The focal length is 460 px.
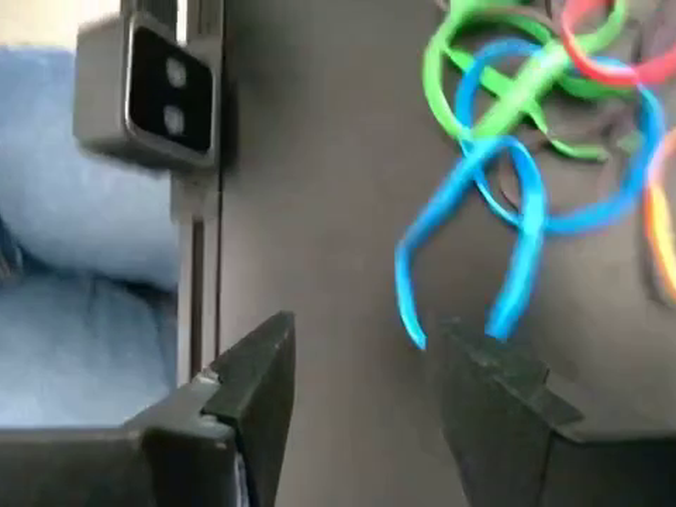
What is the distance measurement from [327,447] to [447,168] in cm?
11.0

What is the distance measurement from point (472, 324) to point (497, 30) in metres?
0.114

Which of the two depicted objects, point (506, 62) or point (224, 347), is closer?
point (506, 62)

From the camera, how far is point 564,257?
0.146 meters

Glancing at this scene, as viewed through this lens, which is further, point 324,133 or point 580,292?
point 324,133

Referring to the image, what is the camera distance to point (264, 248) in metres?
0.184

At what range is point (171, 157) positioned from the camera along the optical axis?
164 mm

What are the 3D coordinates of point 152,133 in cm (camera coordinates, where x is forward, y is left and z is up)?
(15.5, 6.4, 4.1)

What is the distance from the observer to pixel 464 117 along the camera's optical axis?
153 millimetres

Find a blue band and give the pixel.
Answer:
(482, 227)

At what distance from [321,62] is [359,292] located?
0.092 metres

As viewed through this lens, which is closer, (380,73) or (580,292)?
(580,292)

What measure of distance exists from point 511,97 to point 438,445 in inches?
4.54

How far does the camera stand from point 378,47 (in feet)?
0.568

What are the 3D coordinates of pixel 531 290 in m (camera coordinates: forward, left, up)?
(0.148, -0.062, -0.012)

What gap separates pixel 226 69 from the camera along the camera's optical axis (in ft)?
0.648

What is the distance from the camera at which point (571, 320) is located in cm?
14.4

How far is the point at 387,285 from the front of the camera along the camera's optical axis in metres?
0.165
